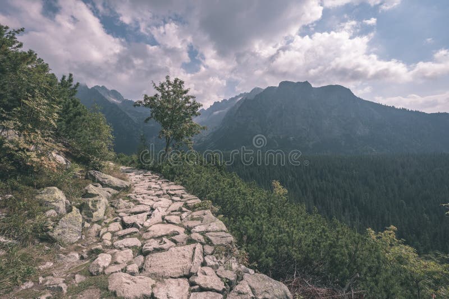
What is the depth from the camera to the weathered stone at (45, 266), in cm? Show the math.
Edge pixels: (38, 268), (53, 263)
Actual span across the line of sight ~ 33.2 cm
Apparent span = sqrt((53 - 38)**2 + (268 - 263)**2) = 16 px
Focal length ~ 200 px
Distance = focal length * actual span / apparent span = 200 * 33.2 / 16 = 415.0 cm
